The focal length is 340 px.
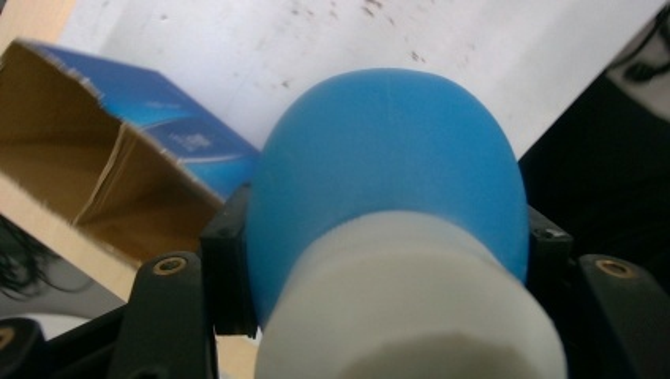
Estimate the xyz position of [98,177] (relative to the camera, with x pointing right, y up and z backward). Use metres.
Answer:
(-0.230, 0.012, -0.331)

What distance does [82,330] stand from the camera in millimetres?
77

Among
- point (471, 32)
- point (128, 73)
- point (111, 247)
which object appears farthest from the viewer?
point (471, 32)

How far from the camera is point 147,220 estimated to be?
32.5 centimetres

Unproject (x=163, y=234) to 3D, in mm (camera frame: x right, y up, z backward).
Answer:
(-163, -42, -324)

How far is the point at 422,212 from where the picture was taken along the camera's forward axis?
0.078m

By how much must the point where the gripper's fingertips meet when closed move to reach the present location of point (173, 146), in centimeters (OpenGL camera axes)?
(-13.4, 3.6, -15.0)

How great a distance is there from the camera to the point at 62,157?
31.7 cm

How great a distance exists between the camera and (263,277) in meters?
0.088

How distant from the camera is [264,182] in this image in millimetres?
93

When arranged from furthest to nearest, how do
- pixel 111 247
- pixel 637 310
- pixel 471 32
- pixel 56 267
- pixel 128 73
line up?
pixel 56 267 → pixel 471 32 → pixel 128 73 → pixel 111 247 → pixel 637 310

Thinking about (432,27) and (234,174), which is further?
(432,27)

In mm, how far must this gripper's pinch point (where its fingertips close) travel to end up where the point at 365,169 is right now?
31

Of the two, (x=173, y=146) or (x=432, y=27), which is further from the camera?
(x=432, y=27)

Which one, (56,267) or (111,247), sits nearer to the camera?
(111,247)

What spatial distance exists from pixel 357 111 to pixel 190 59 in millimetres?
366

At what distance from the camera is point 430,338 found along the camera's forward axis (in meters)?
0.051

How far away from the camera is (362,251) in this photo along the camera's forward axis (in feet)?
0.203

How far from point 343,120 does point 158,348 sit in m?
0.064

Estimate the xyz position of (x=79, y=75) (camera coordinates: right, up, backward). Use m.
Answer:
(-0.188, 0.085, -0.250)

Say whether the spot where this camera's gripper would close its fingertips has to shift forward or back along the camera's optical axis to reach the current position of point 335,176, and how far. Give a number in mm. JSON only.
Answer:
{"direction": "back", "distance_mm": 29}

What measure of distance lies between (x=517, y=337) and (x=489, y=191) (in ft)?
0.133

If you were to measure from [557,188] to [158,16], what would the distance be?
1.903 ft

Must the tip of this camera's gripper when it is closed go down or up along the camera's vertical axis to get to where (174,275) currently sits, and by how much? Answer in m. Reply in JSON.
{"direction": "down", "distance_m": 0.018}

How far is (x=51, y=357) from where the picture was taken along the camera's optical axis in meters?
0.072

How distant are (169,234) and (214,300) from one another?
27.0 cm

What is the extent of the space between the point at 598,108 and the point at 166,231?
0.561m
